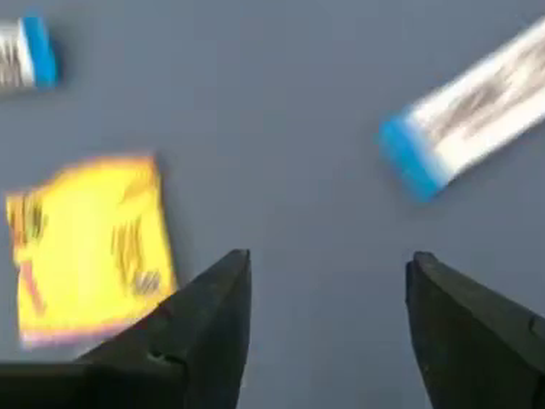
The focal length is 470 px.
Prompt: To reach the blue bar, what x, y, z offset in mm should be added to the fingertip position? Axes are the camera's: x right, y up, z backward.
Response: (72, 61, -57)

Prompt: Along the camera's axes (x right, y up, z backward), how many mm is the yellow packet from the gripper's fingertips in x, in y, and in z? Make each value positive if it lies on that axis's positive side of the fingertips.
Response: (-96, -9, -93)

